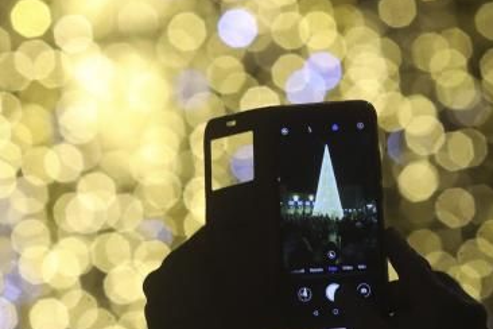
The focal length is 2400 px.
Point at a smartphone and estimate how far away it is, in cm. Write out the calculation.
Location: (303, 202)
Edge pixels: (274, 108), (338, 324)
Size in the image = √((338 − 274)² + (324 − 108)²) = 225 px
Physical size ≈ 15.6 cm
Distance = focal length × physical size / size in the image = 2400 × 15.6 / 225 = 166.4 cm
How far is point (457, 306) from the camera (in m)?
1.471
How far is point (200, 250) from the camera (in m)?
1.505
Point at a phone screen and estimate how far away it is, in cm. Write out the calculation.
Location: (327, 204)
Edge pixels: (326, 123), (330, 301)
Size in the image = √((330 − 326)² + (301 − 123)²) = 178 px
Physical size ≈ 12.4 cm
Distance = focal length × physical size / size in the image = 2400 × 12.4 / 178 = 167.2 cm
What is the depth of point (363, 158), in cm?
168.1
